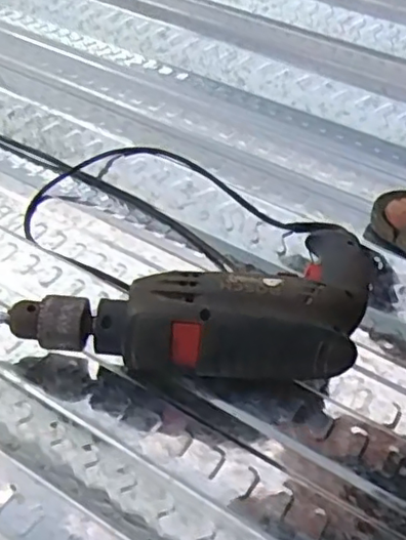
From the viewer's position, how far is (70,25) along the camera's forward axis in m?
1.098

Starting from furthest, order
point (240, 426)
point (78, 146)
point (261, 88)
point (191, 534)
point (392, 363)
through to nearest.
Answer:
point (261, 88) > point (78, 146) > point (392, 363) > point (240, 426) > point (191, 534)

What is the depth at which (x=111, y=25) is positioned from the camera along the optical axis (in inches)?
41.73

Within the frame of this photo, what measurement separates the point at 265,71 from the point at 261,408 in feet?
2.057

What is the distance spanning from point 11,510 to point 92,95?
532 mm

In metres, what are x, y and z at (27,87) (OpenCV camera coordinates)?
(-0.225, -0.234, 0.818)

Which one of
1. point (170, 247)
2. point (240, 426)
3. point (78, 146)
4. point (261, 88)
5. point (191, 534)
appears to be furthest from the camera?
point (261, 88)

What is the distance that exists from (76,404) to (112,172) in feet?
1.168

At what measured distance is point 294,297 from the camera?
19.19 inches

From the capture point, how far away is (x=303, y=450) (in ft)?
1.564

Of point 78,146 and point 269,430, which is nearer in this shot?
point 269,430

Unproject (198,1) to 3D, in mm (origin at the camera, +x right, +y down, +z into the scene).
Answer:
(-9, -507, 1217)

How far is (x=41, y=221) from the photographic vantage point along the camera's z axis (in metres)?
0.699

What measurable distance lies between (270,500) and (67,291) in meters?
0.244

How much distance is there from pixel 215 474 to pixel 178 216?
0.354m

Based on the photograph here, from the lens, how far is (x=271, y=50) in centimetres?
100.7

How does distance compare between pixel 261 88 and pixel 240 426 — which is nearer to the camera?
pixel 240 426

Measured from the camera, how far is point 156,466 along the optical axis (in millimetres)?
447

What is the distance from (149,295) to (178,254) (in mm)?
214

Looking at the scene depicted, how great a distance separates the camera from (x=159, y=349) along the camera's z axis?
1.554 feet

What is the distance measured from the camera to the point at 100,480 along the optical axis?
0.463m

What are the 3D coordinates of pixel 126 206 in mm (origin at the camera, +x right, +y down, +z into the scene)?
(-88, -73, 745)

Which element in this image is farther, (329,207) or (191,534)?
(329,207)
